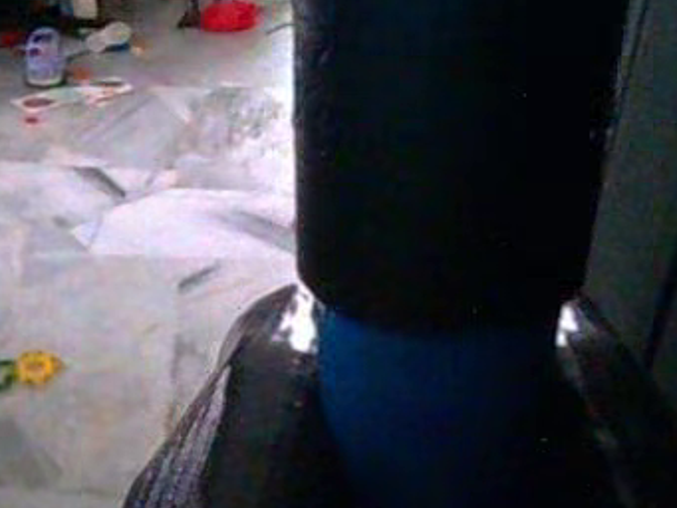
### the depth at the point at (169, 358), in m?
roughly 1.351 m

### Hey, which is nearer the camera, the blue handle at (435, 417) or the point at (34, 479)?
the blue handle at (435, 417)

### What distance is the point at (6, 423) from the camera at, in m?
roughly 1.209 m

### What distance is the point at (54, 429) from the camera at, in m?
roughly 1.203 m

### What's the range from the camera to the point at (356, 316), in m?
roughly 0.060 m

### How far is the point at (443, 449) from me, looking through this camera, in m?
roughly 0.064 m

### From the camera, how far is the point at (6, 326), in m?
roughly 1.399 m

